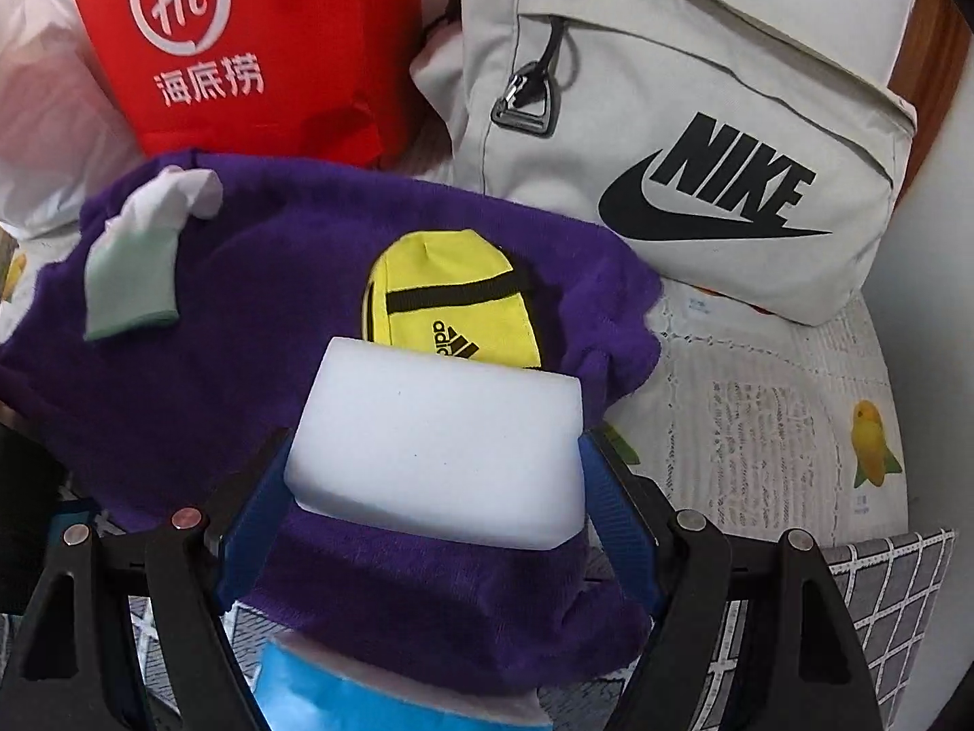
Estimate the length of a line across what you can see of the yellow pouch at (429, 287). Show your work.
Real span ≈ 7.0 cm
Edges: (370, 278), (525, 304)
Span in pixels = sqrt((525 - 370)^2 + (304 - 278)^2) = 157 px
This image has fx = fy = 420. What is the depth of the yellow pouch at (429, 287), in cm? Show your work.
Distance = focal length * real span / span in pixels = 420 * 7.0 / 157 = 18.7 cm
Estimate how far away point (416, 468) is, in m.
0.103
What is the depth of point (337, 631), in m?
0.106
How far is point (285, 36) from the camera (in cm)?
17.7
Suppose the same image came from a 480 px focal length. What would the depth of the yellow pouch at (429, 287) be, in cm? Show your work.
Distance = focal length * real span / span in pixels = 480 * 7.0 / 157 = 21.4 cm
